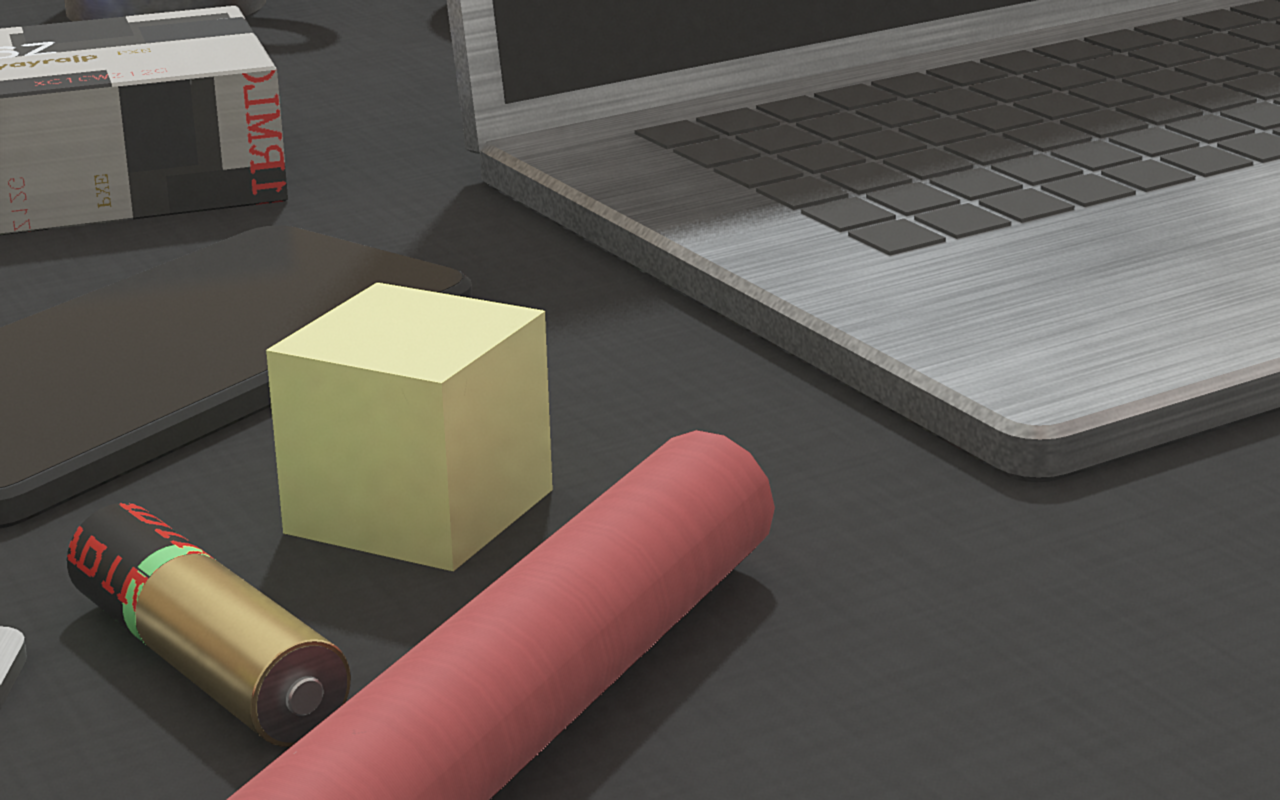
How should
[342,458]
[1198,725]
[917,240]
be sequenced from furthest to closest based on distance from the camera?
[917,240], [342,458], [1198,725]

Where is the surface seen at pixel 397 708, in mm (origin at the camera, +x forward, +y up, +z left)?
(353, -44, 35)

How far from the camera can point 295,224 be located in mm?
621

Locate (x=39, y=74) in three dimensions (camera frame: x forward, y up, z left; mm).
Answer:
(621, 82, 151)

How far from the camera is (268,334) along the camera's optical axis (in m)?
0.531

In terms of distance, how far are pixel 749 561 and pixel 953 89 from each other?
0.846 ft

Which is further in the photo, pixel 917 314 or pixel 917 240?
pixel 917 240

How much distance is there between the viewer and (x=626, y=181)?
0.608 meters

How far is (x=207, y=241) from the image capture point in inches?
24.04

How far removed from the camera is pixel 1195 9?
743 mm

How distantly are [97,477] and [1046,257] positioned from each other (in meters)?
0.215

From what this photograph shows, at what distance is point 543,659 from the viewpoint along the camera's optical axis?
374 millimetres

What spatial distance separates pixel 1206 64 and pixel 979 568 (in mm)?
289

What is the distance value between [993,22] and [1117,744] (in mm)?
370

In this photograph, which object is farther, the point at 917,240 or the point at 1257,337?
the point at 917,240

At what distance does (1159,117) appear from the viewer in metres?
0.642

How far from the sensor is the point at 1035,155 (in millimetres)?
615
